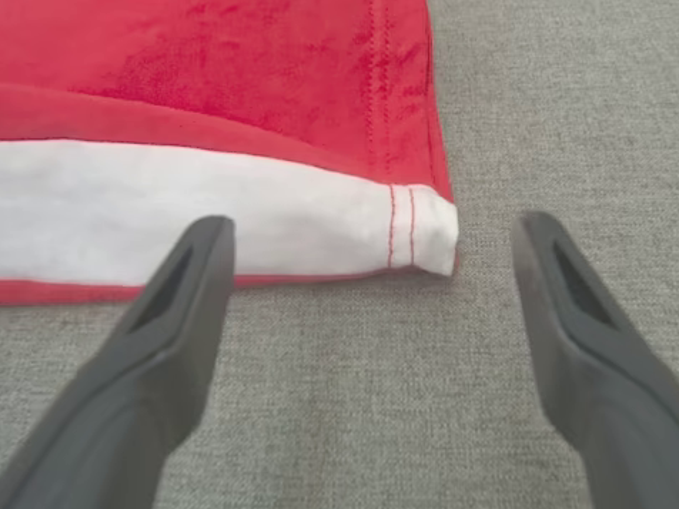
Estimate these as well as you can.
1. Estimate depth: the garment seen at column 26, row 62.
21.0 cm
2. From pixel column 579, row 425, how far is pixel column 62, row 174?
15.6 cm
